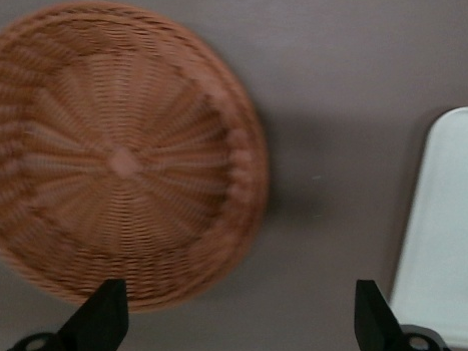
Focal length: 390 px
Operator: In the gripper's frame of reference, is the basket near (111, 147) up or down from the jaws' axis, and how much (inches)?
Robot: Up by 1.0 inches.
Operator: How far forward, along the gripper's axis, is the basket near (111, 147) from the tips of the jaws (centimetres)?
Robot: ~23.9 centimetres.
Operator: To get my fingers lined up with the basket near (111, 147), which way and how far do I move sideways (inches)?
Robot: Left by 5.9 inches.
